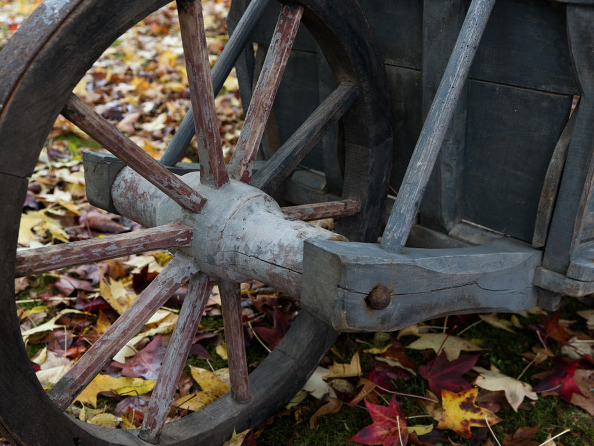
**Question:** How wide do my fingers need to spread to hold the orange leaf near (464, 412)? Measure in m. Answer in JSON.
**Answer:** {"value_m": 0.1}

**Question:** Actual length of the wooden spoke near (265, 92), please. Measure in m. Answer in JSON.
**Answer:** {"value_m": 0.3}

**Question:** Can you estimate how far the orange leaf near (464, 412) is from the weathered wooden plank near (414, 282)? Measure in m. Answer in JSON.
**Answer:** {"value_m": 0.4}

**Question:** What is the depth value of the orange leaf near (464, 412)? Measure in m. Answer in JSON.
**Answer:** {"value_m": 1.7}

